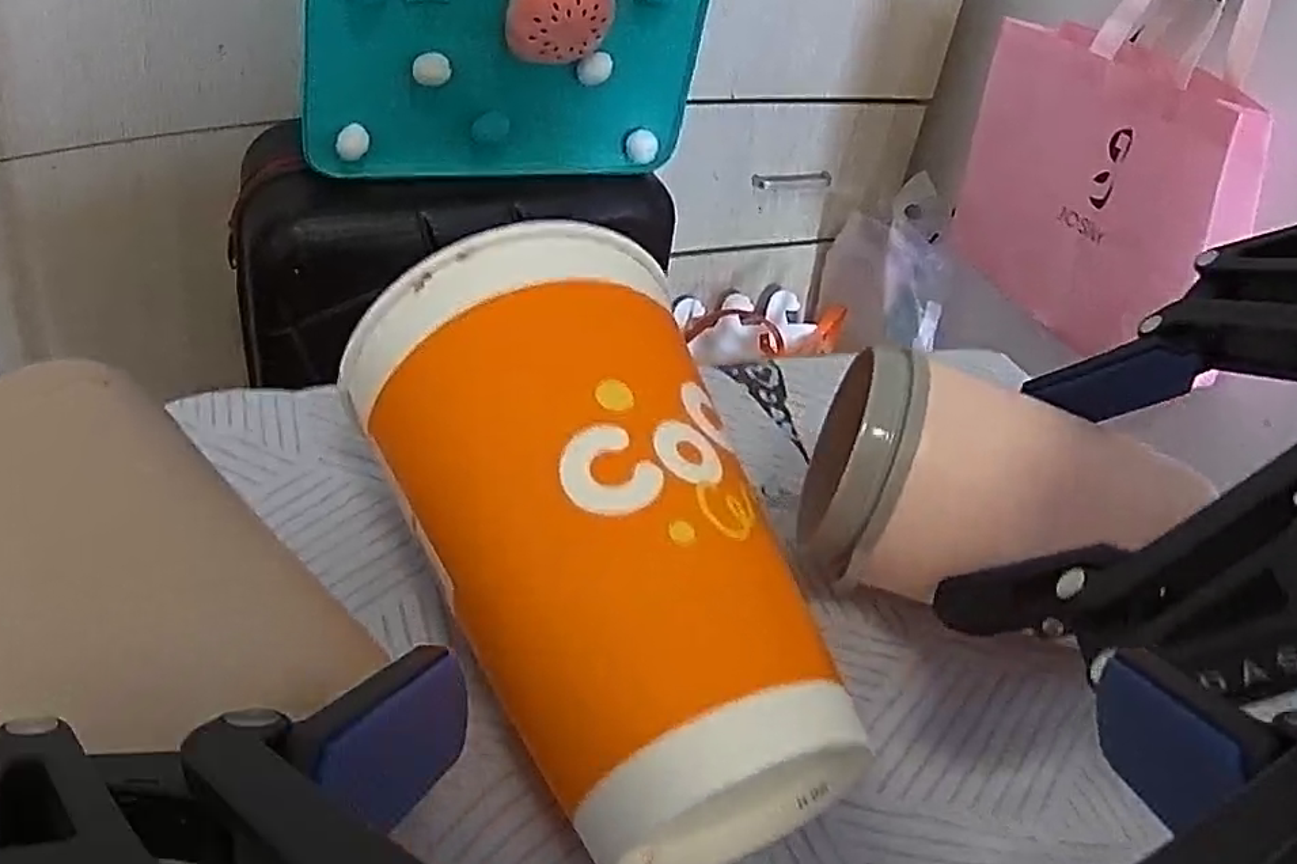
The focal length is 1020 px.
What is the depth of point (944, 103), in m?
1.126
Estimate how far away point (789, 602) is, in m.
0.195
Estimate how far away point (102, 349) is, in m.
0.808
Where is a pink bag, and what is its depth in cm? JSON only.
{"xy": [1112, 160], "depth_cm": 83.6}
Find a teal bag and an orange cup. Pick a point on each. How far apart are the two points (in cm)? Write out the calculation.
Teal bag: at (478, 26), depth ~ 63.2 cm
Orange cup: at (524, 387), depth ~ 20.4 cm
Offset across the image ~ 29.9 cm
Depth offset = 63.2 - 20.4 = 42.8 cm
Straight-line distance = sqrt(offset across the image**2 + depth offset**2) = sqrt(29.9**2 + 42.8**2) = 52.2 cm
